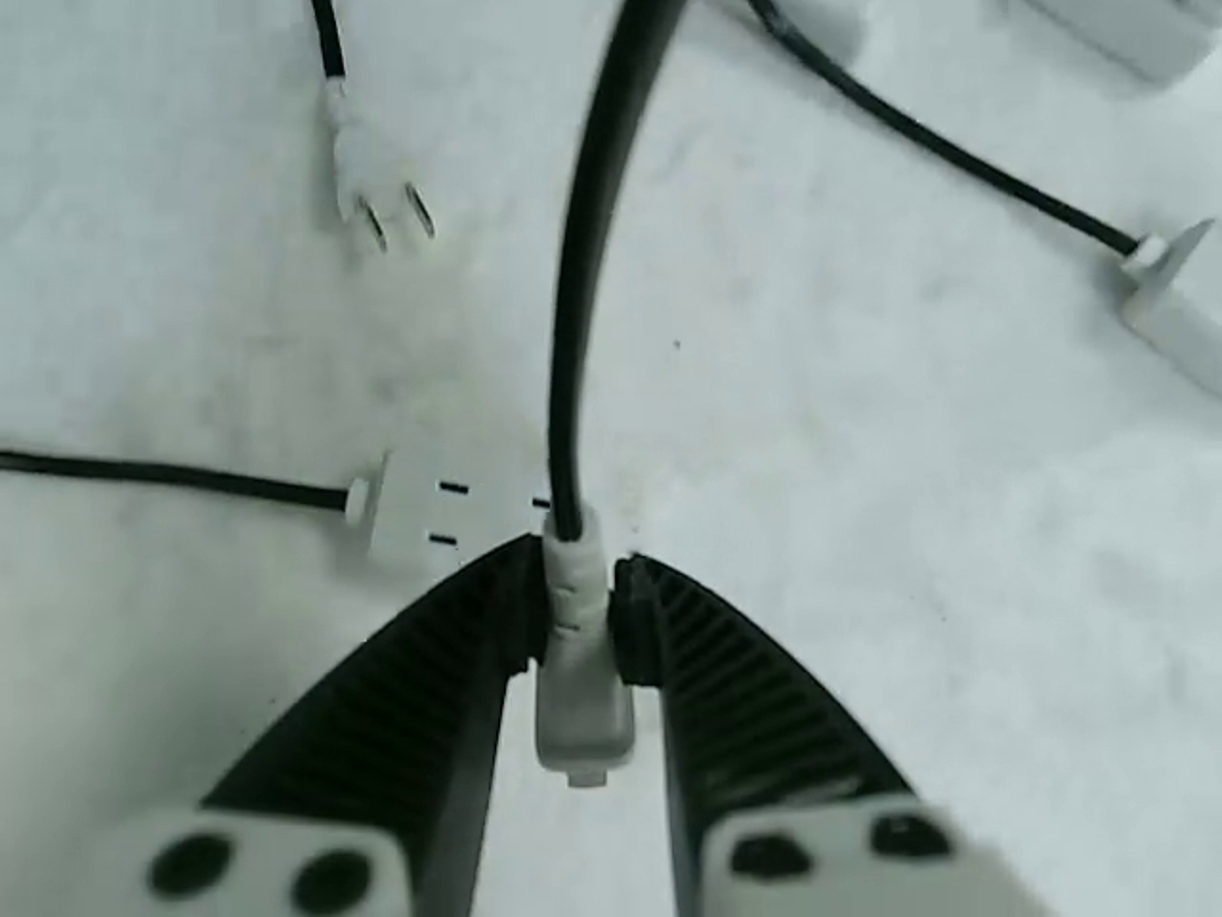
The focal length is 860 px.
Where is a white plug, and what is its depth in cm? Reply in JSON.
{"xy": [375, 190], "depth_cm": 23.2}
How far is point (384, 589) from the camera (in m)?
0.222
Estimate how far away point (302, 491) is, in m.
0.223
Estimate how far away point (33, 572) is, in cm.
22.6
